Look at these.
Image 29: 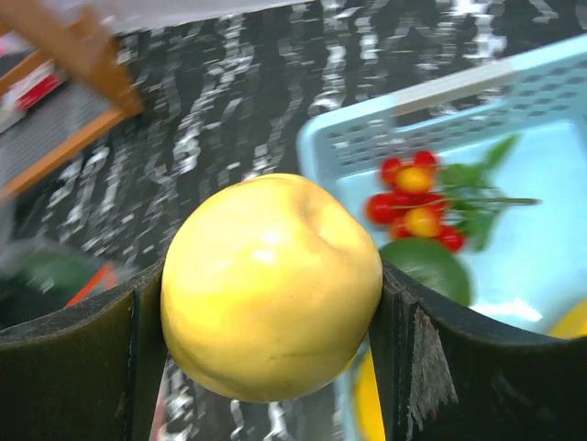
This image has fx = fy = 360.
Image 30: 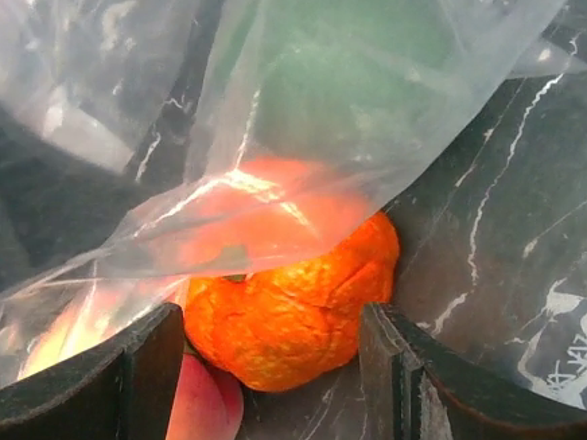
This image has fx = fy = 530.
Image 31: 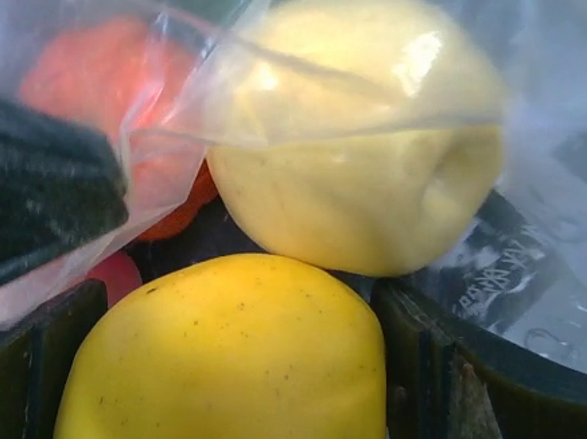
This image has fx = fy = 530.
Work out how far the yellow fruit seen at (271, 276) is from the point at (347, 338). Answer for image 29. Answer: approx 3.1 centimetres
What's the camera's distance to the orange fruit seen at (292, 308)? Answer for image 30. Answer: 16.6 centimetres.
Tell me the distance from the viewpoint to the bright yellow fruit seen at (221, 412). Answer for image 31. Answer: 9.0 centimetres or so.
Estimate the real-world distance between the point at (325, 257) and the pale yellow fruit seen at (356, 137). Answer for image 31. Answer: Around 3.1 centimetres, point to point.
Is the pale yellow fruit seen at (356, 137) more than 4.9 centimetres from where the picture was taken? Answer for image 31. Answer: yes
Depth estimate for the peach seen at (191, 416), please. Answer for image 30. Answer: Depth: 17.2 centimetres.
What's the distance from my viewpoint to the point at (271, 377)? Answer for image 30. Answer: Looks like 17.2 centimetres.
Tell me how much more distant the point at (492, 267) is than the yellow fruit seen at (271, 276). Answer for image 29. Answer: 17.9 centimetres more distance.
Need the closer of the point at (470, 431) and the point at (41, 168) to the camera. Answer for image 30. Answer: The point at (470, 431) is nearer.
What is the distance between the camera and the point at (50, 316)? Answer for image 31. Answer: It's about 10.5 centimetres away.
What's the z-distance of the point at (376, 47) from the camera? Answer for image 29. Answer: That's 35.5 centimetres.
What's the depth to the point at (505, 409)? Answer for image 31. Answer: Maybe 7.1 centimetres.
